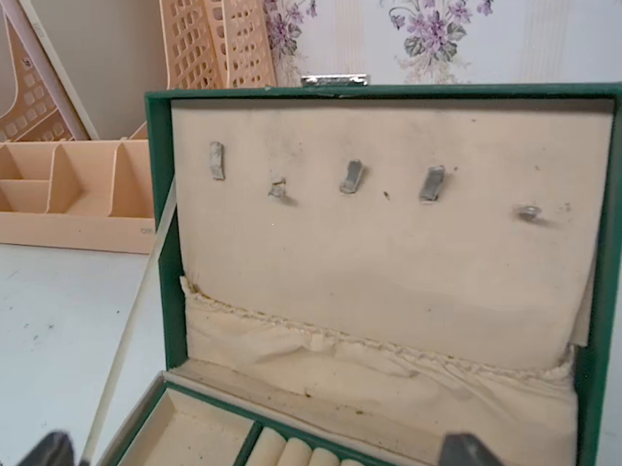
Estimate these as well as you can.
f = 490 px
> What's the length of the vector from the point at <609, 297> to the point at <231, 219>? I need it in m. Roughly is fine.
0.18 m.
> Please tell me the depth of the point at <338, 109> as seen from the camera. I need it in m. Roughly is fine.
0.25 m.
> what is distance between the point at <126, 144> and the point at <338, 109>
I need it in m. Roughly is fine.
0.31 m.
